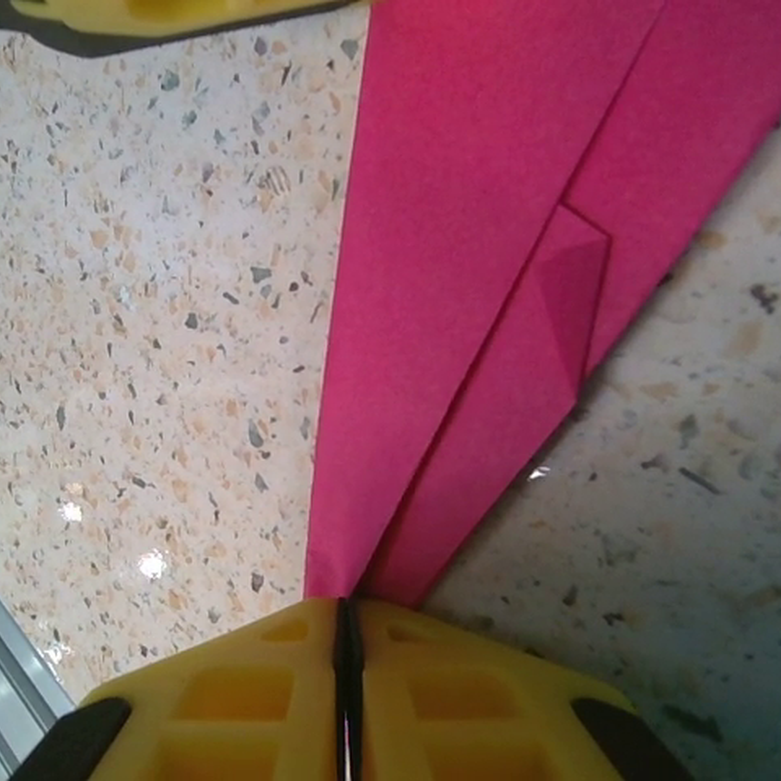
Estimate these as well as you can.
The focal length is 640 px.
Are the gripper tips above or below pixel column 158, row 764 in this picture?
above

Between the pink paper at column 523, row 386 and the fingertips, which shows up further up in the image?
the pink paper at column 523, row 386

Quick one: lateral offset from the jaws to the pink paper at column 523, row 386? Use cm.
2.0 cm to the right

